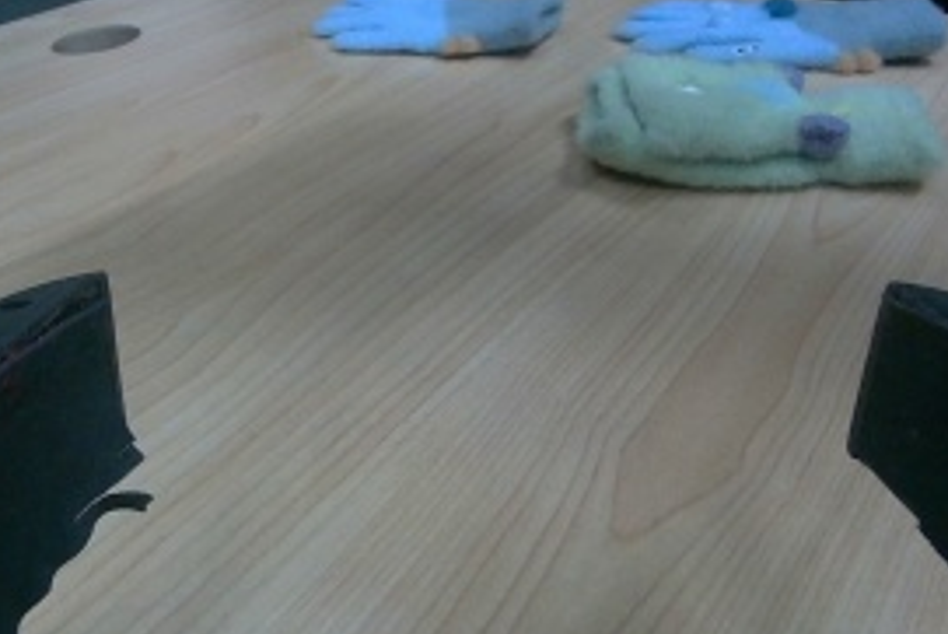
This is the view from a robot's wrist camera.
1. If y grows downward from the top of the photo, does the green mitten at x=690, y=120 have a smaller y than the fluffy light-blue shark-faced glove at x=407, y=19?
no
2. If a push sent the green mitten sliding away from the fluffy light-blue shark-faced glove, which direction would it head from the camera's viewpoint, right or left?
right
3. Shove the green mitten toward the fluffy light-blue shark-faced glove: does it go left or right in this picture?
left
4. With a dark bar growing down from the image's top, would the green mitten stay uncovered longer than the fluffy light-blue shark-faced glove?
yes
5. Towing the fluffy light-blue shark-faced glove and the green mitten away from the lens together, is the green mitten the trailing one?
yes
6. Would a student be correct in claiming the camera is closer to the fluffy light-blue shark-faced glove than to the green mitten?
no
